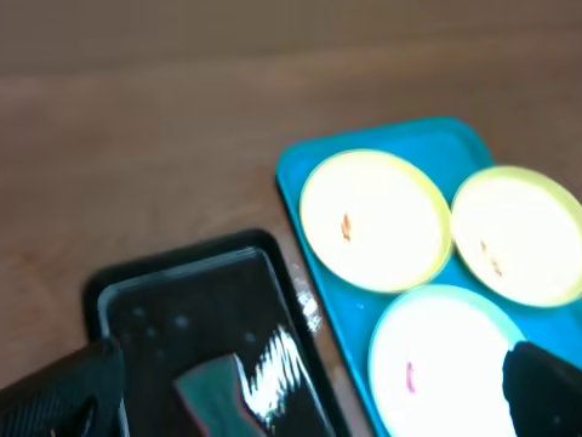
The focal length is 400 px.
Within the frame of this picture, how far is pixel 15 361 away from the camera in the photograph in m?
0.36

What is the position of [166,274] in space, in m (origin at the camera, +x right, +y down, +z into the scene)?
(-0.128, 0.059, 0.417)

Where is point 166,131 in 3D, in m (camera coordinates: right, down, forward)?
(-0.155, -0.109, 0.505)

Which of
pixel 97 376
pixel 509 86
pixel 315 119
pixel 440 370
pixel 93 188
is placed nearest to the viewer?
pixel 97 376

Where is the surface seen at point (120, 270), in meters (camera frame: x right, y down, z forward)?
(-0.174, 0.053, 0.415)

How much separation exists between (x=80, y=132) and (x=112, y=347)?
18.38 inches

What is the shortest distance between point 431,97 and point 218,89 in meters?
0.32

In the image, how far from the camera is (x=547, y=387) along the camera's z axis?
7.5 centimetres

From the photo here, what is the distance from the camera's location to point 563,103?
64.5 centimetres

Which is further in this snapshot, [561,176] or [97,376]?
[561,176]

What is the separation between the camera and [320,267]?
1.452 feet

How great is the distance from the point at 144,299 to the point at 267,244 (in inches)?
5.38

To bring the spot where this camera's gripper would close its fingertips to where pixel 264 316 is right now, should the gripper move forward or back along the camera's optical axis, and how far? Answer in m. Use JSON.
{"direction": "forward", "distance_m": 0.315}

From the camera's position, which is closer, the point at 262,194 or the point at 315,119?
the point at 262,194

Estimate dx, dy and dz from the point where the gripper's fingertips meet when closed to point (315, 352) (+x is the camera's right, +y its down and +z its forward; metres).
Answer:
(0.019, 0.096, 0.286)

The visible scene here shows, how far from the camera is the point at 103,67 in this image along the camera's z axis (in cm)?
52.7

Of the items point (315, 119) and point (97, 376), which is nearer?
point (97, 376)

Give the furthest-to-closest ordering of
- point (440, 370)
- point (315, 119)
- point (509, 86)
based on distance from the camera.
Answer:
point (509, 86) → point (315, 119) → point (440, 370)

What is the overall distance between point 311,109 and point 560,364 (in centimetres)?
51.6

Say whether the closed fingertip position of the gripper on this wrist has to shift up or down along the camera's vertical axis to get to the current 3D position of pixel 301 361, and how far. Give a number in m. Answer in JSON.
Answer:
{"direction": "down", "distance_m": 0.108}

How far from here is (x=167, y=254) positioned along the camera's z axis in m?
0.43

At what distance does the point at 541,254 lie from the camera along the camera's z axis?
486 mm

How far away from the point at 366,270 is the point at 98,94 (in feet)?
1.33

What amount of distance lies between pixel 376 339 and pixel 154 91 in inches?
16.49

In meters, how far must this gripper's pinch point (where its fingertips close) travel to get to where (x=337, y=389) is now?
0.32

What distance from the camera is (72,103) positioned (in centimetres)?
50.7

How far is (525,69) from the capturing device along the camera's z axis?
67.5 cm
